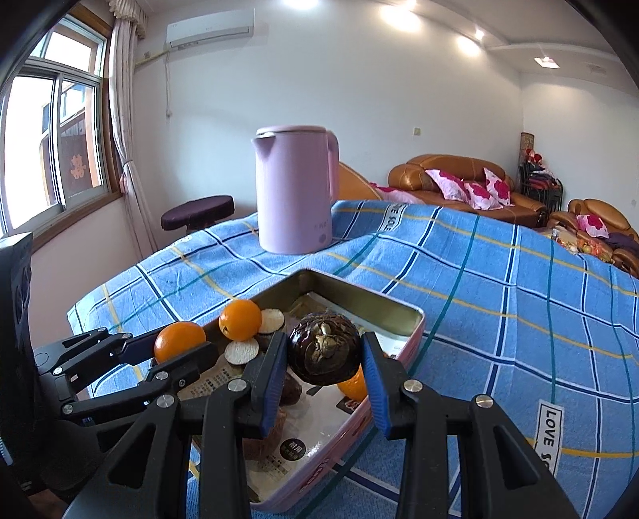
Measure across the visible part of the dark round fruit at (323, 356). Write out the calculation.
Actual span ~ 3.6 cm
Edges: (322, 311), (325, 386)
Span in pixels = sqrt((325 - 322)**2 + (386 - 311)**2) = 75 px
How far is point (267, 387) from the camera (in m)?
0.08
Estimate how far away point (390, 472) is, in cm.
12.1
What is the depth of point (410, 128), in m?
2.19
